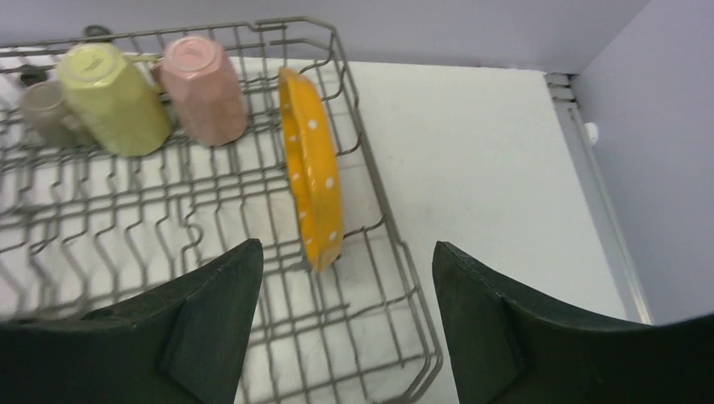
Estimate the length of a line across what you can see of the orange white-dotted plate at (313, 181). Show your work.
Physical size ≈ 16.7 cm
Edges: (299, 73), (326, 266)
Size in pixels = √((326 - 299)² + (266 - 73)²) = 195 px
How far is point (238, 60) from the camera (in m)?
0.528
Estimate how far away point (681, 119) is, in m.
0.453
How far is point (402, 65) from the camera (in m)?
0.564
